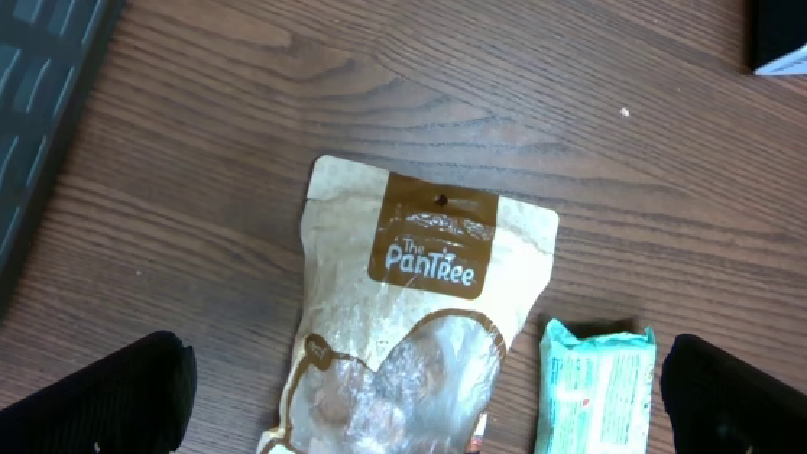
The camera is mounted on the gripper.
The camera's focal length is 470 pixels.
Q1. If the packet at (596, 369) slides left in the image, does the sideways gap between it and the Pantree pouch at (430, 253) get smaller?
A1. yes

Q2. Sliding the packet at (596, 369) straight sideways out of the frame, which way is the shorter trip, right or left?
A2. right

